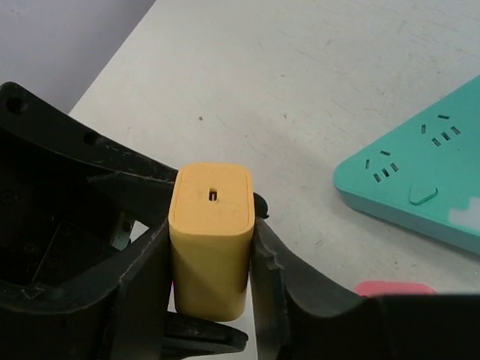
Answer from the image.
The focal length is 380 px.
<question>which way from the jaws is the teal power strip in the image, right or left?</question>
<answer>right</answer>
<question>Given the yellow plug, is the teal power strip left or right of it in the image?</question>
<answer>right</answer>
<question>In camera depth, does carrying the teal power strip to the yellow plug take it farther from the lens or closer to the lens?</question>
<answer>closer</answer>
